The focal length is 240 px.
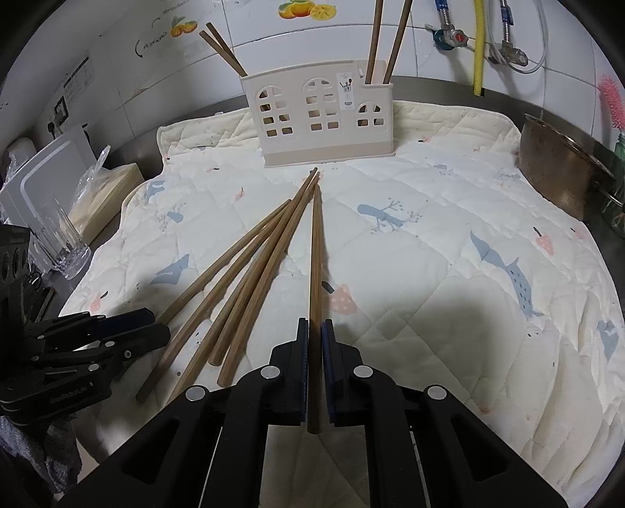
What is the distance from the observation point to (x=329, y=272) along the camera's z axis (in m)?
0.176

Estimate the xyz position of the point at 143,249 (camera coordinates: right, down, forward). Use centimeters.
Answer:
(-20.8, -2.0, 24.4)

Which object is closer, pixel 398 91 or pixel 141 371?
pixel 141 371

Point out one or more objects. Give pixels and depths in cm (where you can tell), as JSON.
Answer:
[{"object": "tissue box", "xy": [106, 192]}, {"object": "clear glass", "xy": [63, 242]}, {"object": "metal bowl", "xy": [563, 172]}, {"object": "holder", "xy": [318, 117], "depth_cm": 26.7}]

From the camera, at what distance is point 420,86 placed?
305mm

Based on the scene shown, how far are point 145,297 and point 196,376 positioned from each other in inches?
4.34

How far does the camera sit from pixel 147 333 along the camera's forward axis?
0.133 metres

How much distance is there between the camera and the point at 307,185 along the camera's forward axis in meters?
0.260

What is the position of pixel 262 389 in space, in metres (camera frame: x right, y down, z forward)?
(-0.016, 0.039, 0.068)

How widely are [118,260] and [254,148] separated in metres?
0.299

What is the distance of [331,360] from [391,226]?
0.484 ft

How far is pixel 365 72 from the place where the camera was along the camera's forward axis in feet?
0.715

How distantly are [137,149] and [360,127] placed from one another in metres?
0.533

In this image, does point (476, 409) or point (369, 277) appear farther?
point (369, 277)

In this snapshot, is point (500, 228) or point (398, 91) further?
point (398, 91)

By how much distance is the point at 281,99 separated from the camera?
250mm

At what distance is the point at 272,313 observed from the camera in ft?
0.517

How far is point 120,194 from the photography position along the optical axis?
1.279 feet
